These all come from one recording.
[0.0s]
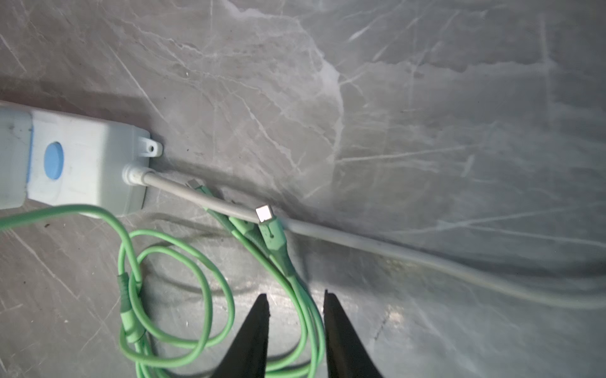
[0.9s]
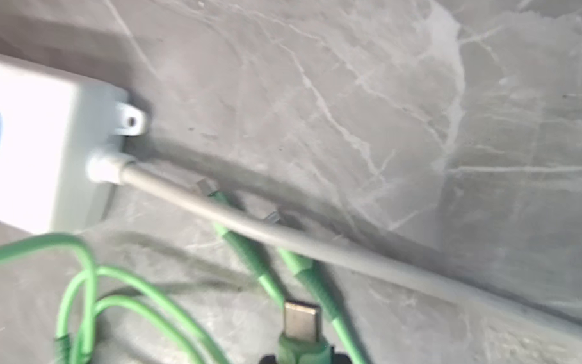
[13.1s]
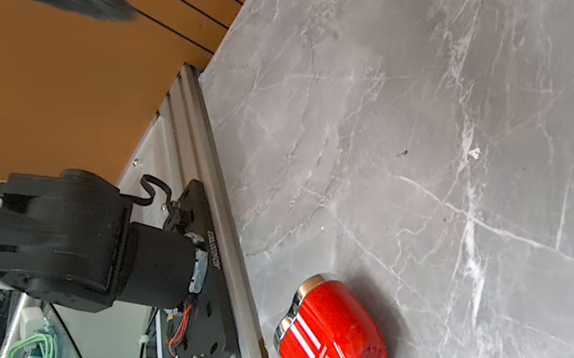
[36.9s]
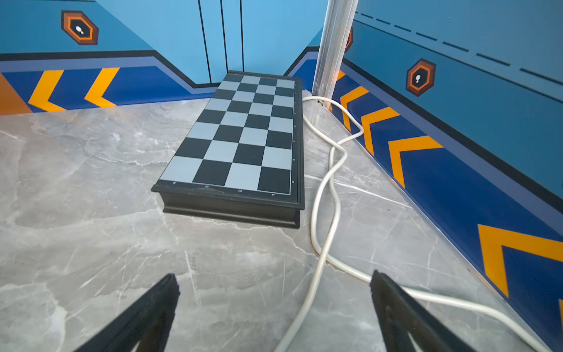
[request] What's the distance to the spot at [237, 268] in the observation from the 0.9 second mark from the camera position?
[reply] 163 millimetres
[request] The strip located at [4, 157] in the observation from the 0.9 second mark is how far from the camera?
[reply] 152 millimetres
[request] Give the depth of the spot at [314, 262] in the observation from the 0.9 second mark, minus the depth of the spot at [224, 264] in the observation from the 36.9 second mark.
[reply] -39 millimetres
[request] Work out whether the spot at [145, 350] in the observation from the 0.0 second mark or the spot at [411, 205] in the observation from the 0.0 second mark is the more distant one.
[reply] the spot at [145, 350] in the observation from the 0.0 second mark
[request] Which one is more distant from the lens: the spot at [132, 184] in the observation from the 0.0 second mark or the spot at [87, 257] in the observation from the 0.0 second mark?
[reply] the spot at [87, 257] in the observation from the 0.0 second mark
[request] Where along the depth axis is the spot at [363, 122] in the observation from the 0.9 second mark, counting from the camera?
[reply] 147 millimetres
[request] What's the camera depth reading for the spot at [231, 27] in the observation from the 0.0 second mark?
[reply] 128 millimetres
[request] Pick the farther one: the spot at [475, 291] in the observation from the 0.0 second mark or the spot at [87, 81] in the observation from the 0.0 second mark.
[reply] the spot at [87, 81] in the observation from the 0.0 second mark
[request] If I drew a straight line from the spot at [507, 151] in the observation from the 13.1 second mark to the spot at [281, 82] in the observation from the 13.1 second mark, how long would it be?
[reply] 260 millimetres
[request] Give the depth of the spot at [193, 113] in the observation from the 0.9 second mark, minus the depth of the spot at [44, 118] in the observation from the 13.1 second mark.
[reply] -538 millimetres
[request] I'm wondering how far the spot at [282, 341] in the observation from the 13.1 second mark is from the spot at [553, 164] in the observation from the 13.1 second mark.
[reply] 172 millimetres
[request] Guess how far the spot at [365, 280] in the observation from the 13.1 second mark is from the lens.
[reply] 292 millimetres
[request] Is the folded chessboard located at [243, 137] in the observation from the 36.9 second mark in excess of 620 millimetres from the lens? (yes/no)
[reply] no
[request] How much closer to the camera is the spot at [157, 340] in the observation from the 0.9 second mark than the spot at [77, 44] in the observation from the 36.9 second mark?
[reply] 150 millimetres
